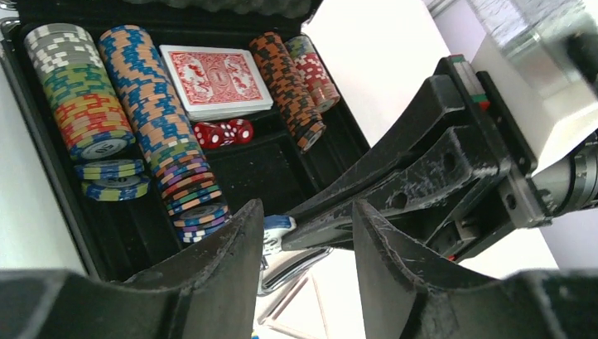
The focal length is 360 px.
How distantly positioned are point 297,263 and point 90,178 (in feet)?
0.588

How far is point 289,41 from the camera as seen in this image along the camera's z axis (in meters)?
0.398

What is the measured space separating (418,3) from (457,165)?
840 millimetres

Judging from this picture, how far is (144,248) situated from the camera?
0.249 m

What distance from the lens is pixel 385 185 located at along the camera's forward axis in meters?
0.171

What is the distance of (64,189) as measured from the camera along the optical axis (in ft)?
0.698

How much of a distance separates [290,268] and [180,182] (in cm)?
12.7

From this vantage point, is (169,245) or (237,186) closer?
(169,245)

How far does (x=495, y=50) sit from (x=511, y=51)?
4.8 cm

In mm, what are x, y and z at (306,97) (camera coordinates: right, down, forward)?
(9, -73, 361)

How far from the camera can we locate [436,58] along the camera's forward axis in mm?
757

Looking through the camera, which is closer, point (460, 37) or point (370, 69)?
point (370, 69)

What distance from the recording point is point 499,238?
16.7 centimetres

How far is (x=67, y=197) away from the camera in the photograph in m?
0.212

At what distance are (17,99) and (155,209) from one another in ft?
0.357

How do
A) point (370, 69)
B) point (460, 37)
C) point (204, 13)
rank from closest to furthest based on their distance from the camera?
point (204, 13)
point (370, 69)
point (460, 37)

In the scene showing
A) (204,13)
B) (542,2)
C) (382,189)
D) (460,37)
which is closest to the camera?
(542,2)

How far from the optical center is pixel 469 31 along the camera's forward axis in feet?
2.749

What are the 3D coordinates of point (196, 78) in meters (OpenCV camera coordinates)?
(-0.088, -0.079, 0.308)

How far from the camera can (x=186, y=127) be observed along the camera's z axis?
0.869 feet

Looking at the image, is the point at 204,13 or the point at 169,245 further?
the point at 204,13

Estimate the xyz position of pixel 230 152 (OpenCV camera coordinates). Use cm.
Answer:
(-6.0, -1.5, 31.8)

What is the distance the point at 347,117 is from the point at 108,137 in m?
0.262
